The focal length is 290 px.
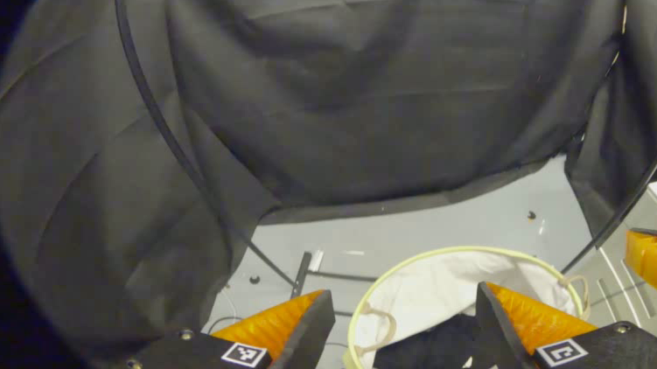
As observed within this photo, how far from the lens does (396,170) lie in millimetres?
1101

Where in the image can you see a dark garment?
[437, 355]

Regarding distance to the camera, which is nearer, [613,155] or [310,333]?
[310,333]

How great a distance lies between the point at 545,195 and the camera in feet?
3.39

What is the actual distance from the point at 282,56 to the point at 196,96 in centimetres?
37.5

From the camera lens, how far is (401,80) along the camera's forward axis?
2.606 ft

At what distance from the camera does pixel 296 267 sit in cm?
121.5

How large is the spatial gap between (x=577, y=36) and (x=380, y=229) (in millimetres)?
1207

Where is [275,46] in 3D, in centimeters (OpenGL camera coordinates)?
(-18.9, 46.3, -75.6)

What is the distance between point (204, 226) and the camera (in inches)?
42.11

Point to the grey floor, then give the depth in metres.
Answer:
[472,213], 1.111 metres

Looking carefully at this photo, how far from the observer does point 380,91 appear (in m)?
0.83

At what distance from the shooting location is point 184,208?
0.95m

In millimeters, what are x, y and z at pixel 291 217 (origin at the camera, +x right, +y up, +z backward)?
(-181, -179, -1335)

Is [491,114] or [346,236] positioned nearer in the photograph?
[491,114]

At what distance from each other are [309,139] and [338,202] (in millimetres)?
413

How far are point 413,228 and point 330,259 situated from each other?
0.39 m

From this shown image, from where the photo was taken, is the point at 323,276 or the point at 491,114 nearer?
the point at 491,114

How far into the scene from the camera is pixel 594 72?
2.035 ft

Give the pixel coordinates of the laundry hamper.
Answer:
[455,257]
